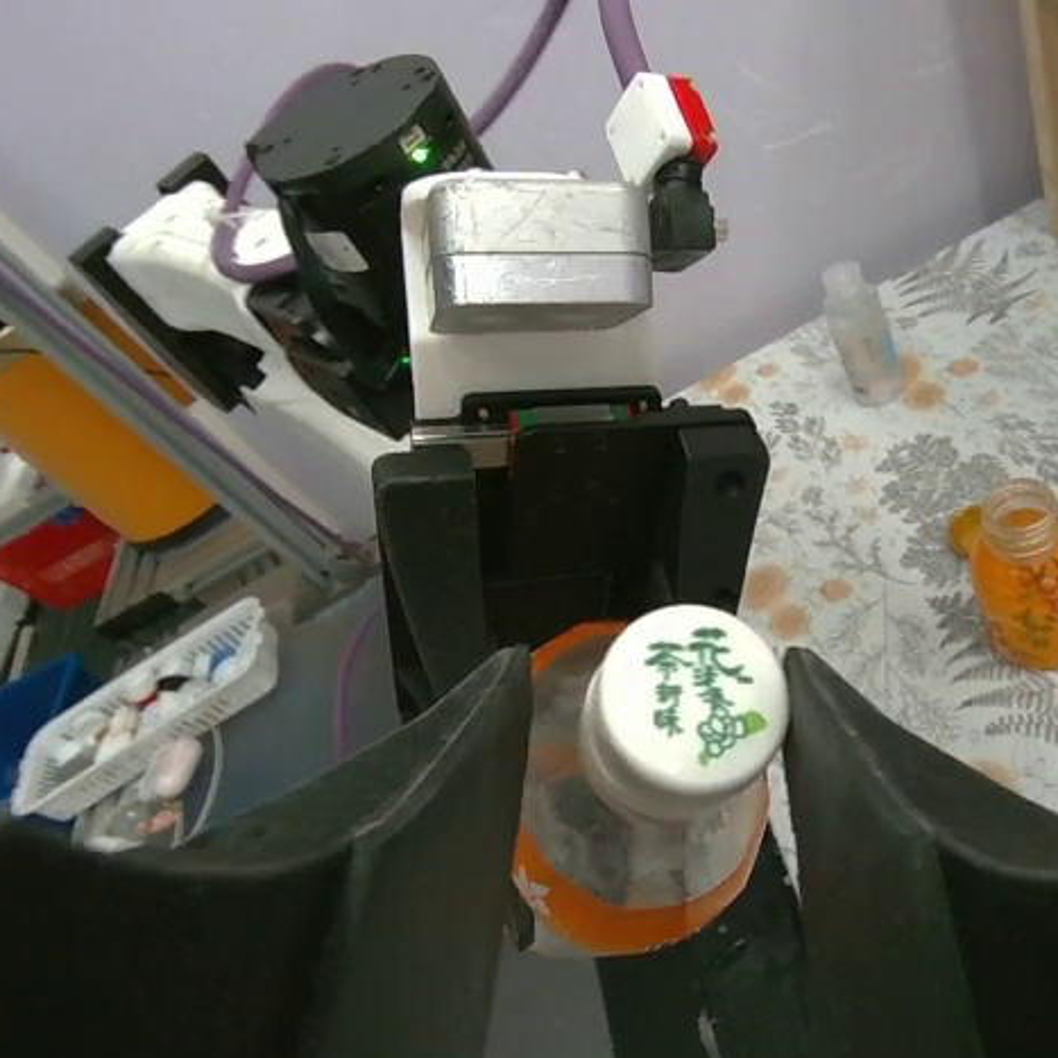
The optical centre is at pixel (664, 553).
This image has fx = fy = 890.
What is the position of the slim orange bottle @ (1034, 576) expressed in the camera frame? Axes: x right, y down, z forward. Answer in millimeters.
(190, 12, 456)

